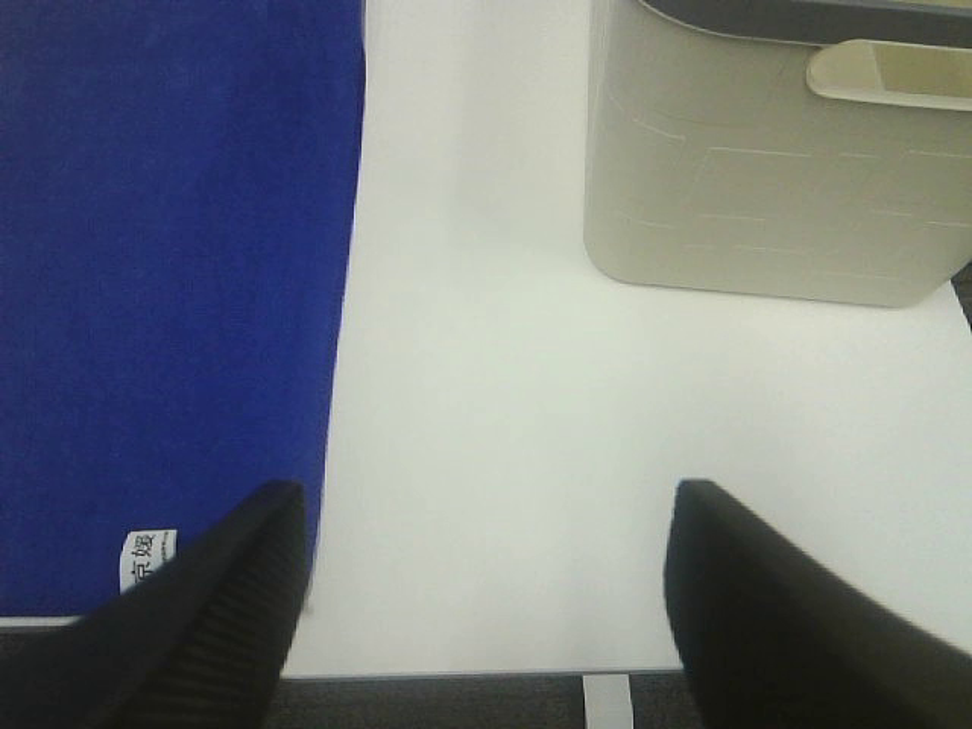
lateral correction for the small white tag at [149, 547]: Left
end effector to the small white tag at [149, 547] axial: 21 cm
